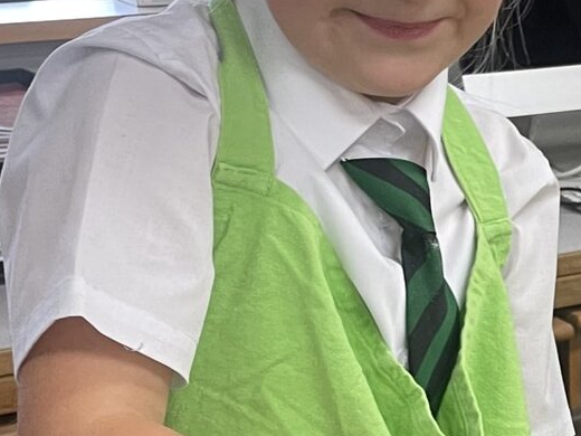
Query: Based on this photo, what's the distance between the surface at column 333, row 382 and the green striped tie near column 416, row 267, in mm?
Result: 81 mm
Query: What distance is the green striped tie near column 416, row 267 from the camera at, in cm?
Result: 105.5 cm
